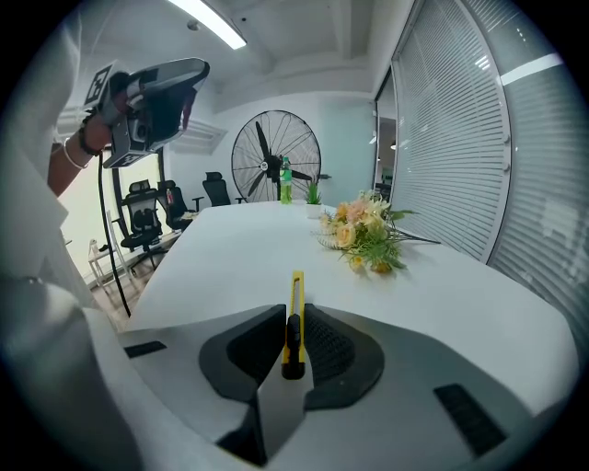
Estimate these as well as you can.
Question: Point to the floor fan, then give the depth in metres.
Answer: (273, 164), 0.96 meters

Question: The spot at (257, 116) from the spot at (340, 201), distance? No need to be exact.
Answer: 1.81 meters

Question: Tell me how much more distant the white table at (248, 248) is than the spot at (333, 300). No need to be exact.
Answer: 0.11 meters

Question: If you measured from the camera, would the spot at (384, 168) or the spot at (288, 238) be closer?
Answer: the spot at (288, 238)

